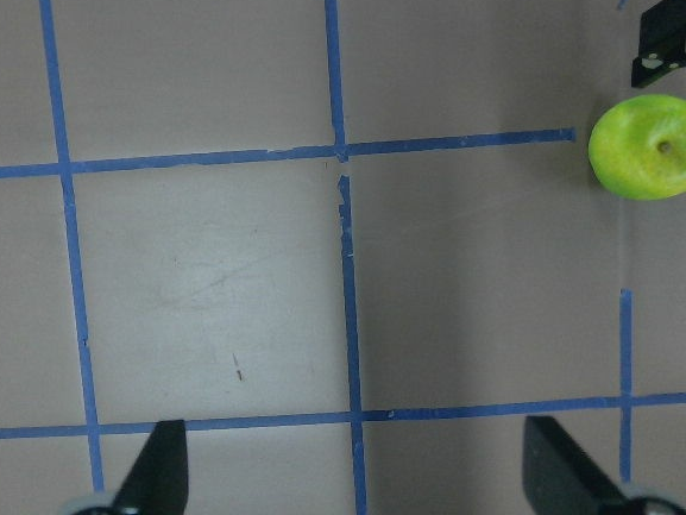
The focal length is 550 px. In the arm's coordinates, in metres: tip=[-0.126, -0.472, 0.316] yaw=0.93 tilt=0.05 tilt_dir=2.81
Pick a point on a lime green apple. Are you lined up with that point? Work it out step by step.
Lime green apple: at (636, 145)
Spot straight below the gripper: (331, 272)
Gap right in the picture ≈ 0.222 m
Gap up in the picture ≈ 0.098 m
Picture right, in the arm's axes = (cos(yaw), sin(yaw)) = (cos(0.93), sin(0.93)) = (0.598, 0.802)
Picture up, in the arm's axes = (-sin(yaw), cos(yaw)) = (-0.802, 0.598)
Move = gap right × picture right + gap up × picture up = 0.222 × (0.598, 0.802) + 0.098 × (-0.802, 0.598) = (0.054, 0.237) m
Goal = tip + move = (-0.126, -0.472) + (0.054, 0.237) = (-0.072, -0.235) m
Distance to move = √(0.054² + 0.237²) = 0.243 m
Lined up (within 0.02 m)? 0.243 ≥ 0.02, so no
